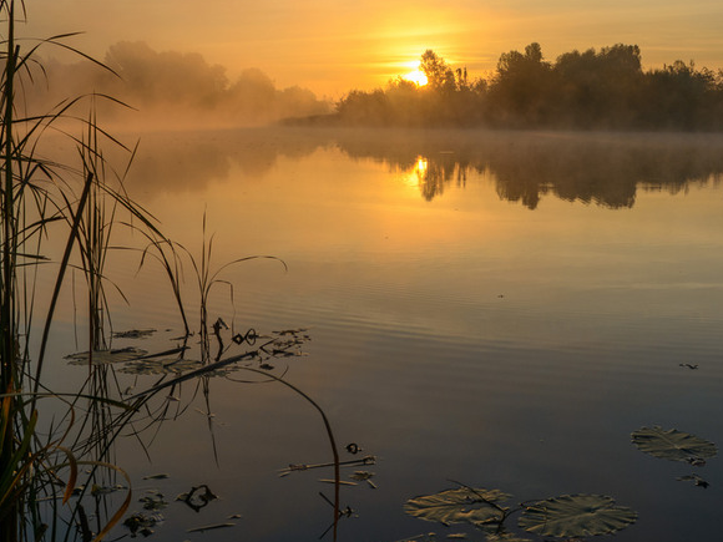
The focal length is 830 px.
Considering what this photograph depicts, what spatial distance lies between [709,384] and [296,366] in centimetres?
243

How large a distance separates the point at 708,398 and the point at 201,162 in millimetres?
20482

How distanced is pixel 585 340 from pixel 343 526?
9.42ft

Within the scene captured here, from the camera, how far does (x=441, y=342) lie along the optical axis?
18.3 ft

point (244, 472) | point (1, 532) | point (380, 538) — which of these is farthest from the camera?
point (244, 472)

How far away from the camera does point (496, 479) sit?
11.4 ft

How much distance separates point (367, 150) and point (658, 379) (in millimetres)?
29165

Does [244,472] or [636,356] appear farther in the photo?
[636,356]

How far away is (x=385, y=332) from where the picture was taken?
5862 mm

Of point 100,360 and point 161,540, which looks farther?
point 100,360

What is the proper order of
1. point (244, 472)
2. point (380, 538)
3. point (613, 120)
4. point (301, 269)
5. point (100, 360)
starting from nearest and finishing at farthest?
point (380, 538), point (244, 472), point (100, 360), point (301, 269), point (613, 120)

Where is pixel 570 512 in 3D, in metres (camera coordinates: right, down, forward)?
(0.81, 0.94, 3.18)

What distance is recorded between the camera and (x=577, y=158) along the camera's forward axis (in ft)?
84.5

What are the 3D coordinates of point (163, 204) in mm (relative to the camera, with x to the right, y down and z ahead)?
(-2977, -1015, 12925)

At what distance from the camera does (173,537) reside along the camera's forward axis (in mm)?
3105

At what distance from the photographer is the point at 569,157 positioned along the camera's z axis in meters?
26.4

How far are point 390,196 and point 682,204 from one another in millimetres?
5069

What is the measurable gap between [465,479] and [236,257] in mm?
5517

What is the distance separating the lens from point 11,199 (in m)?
2.15

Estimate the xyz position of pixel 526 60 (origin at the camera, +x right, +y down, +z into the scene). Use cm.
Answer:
(1217, -1553, 5956)

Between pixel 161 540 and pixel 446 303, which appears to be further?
pixel 446 303

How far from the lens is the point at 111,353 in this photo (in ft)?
17.3

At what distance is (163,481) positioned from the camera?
357 cm
